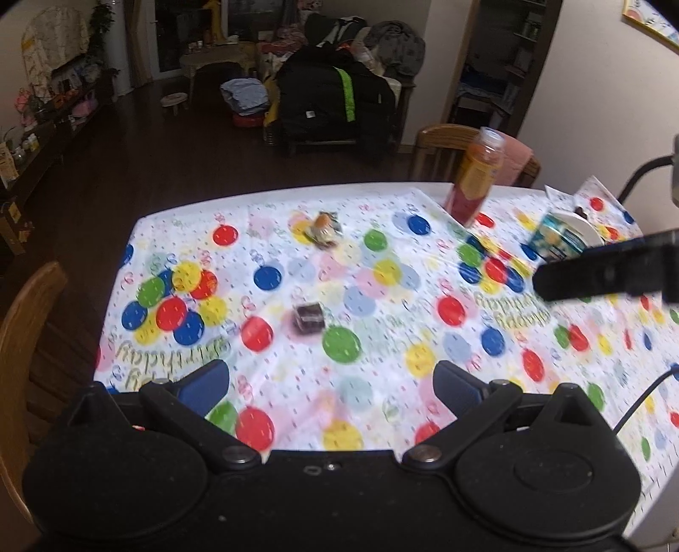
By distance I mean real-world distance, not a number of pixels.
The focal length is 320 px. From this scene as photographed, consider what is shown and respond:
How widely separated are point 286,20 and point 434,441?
491.2 centimetres

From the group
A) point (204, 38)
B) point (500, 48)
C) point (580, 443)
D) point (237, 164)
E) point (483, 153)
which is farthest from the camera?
point (204, 38)

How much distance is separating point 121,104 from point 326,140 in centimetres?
295.1

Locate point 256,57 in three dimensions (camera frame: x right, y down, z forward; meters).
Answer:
(-0.855, -2.574, 2.755)

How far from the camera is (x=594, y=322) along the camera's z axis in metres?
0.434

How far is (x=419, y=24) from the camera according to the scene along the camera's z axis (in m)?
1.468

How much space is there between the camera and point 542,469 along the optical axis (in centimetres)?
4.7

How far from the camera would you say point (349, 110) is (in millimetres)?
1671

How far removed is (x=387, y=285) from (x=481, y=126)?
3.313m

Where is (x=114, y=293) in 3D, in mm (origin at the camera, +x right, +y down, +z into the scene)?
(-316, 7, 378)

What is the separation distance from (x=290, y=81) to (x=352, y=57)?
455 mm

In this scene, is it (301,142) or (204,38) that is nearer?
(301,142)

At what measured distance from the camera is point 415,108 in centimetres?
191.4

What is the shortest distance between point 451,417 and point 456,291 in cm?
19.1

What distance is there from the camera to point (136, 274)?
1.328 feet

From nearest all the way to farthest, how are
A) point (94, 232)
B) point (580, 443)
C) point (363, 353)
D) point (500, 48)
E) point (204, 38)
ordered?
1. point (580, 443)
2. point (363, 353)
3. point (94, 232)
4. point (500, 48)
5. point (204, 38)

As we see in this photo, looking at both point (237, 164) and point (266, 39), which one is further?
point (266, 39)

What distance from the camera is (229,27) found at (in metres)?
3.101

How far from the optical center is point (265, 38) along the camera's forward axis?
3.232 metres

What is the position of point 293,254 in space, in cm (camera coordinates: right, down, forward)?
(-5.8, -5.0, 45.8)

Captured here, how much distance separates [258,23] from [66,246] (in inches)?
155.40

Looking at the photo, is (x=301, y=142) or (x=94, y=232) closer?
(x=94, y=232)

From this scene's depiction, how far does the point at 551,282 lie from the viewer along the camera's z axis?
134 mm
